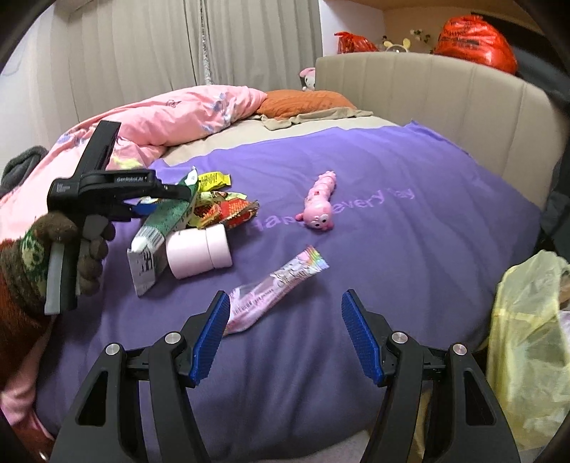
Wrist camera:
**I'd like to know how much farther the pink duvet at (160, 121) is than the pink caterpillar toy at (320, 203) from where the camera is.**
27.0 cm.

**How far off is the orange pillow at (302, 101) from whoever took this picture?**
73.6 cm.

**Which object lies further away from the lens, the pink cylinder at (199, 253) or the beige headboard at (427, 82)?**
The beige headboard.

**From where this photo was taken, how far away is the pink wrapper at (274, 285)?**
17.7 cm.

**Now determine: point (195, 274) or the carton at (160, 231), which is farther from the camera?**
Point (195, 274).

